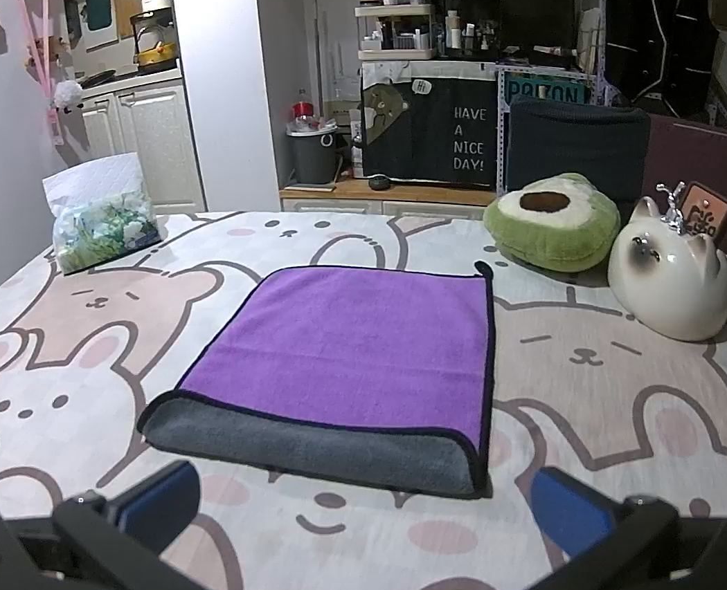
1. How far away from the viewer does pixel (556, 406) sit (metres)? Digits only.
0.43
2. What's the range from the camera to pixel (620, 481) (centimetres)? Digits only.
35
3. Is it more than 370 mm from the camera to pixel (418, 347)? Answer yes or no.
Yes.
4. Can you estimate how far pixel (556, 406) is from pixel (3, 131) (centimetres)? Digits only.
127
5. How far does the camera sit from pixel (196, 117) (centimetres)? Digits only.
233
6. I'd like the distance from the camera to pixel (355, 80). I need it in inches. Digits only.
100
